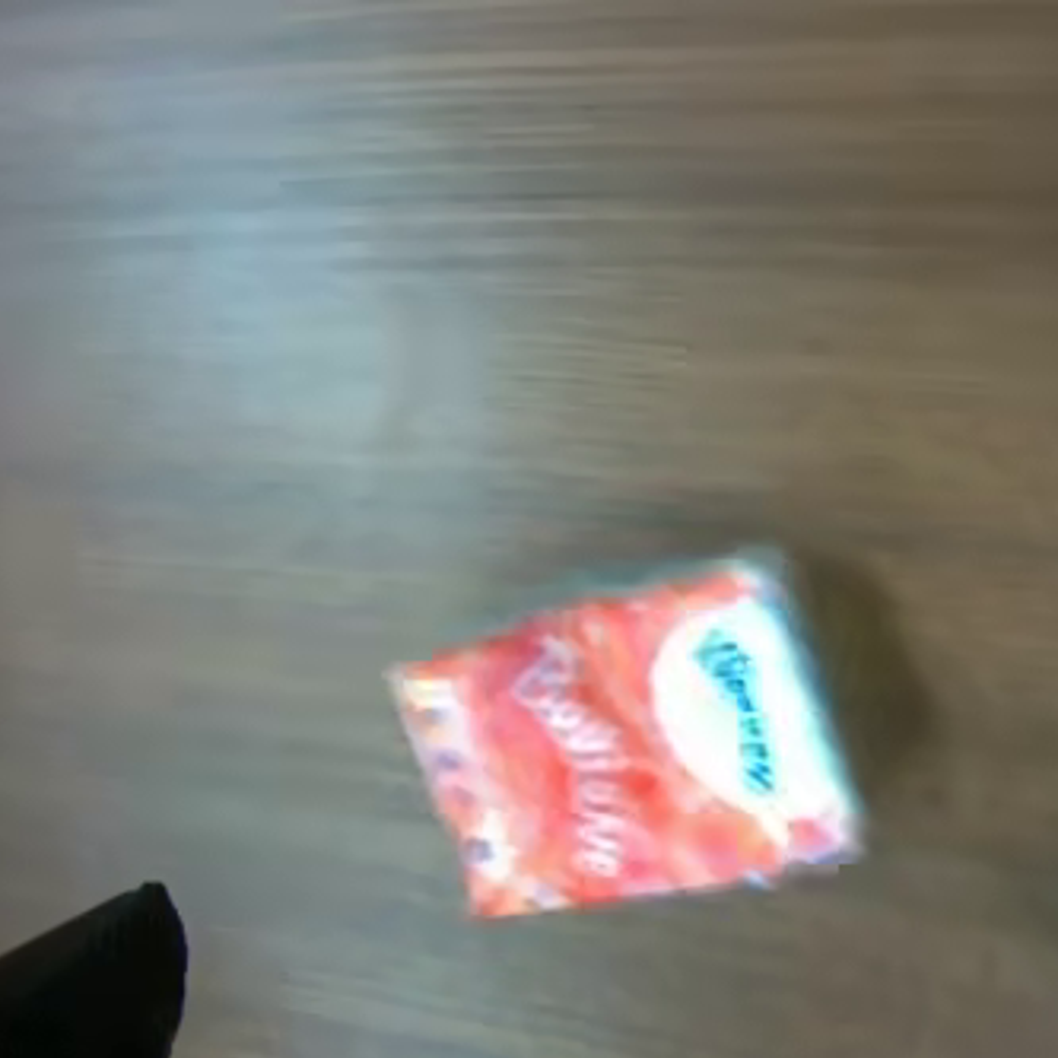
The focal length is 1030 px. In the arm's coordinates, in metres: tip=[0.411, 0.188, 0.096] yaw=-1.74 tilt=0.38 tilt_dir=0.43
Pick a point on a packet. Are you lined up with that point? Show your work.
Packet: pixel (624, 738)
Going straight down, the gripper lands at: (780, 728)
Gap right in the picture ≈ -0.027 m
Gap up in the picture ≈ -0.004 m
Picture right, in the arm's axes = (cos(yaw), sin(yaw)) = (cos(-1.74), sin(-1.74)) = (-0.168, -0.986)
Picture up, in the arm's axes = (-sin(yaw), cos(yaw)) = (0.986, -0.168)
Move = gap right · picture right + gap up · picture up = -0.027 · (-0.168, -0.986) + (-0.004) · (0.986, -0.168) = (0.001, 0.027) m
New position = tip + move = (0.411, 0.188) + (0.001, 0.027) = (0.412, 0.215) m
Length of the move = √(0.001² + 0.027²) = 0.027 m
Lined up (within 0.02 m)? 0.027 ≥ 0.02, so no
